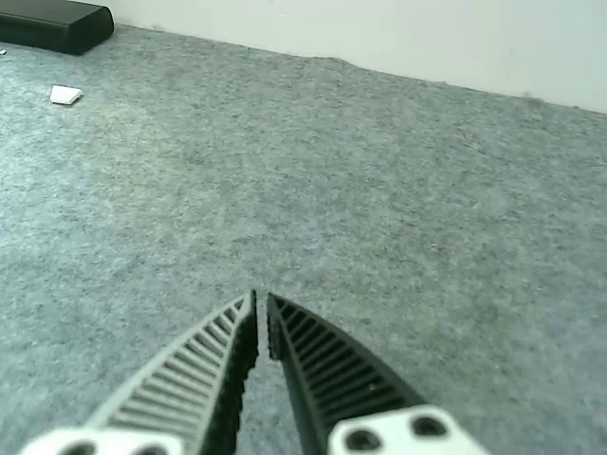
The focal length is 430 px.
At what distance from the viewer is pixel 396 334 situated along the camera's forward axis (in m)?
0.210

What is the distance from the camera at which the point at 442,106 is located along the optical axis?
347 mm

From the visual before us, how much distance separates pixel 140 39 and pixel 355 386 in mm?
372

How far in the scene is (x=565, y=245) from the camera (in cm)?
26.0

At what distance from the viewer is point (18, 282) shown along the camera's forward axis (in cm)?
21.3

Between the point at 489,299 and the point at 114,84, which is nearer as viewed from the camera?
the point at 489,299

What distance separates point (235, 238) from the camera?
24.1cm

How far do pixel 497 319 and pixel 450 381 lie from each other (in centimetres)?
4.6

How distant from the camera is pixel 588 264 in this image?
25.1cm

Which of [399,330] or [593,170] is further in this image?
[593,170]

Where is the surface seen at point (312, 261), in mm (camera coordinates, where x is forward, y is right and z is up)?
(236, 10, -21)

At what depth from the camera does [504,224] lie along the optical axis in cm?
26.6

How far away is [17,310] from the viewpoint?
0.203 m

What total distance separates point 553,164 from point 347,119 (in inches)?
5.91

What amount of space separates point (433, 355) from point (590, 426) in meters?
0.072

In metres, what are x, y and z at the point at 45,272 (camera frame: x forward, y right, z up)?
(0.218, -0.125, -0.025)

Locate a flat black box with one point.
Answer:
[52,24]

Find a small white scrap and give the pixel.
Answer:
[64, 94]
